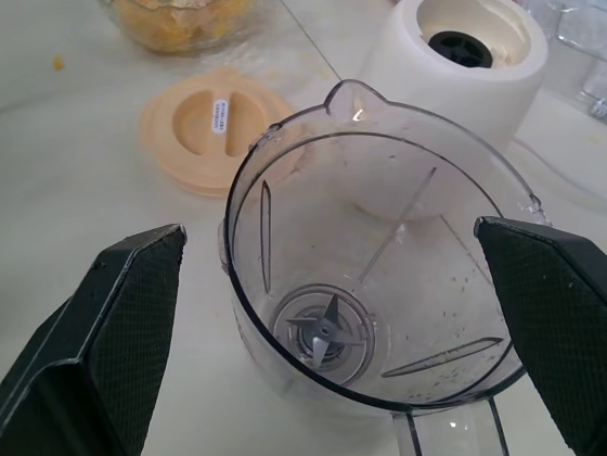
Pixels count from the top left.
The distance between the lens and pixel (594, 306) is 7 cm.
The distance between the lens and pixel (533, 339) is 8 cm.
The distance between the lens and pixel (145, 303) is 7 cm.
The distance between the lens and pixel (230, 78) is 36 cm.
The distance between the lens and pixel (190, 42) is 37 cm.
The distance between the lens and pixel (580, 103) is 45 cm.
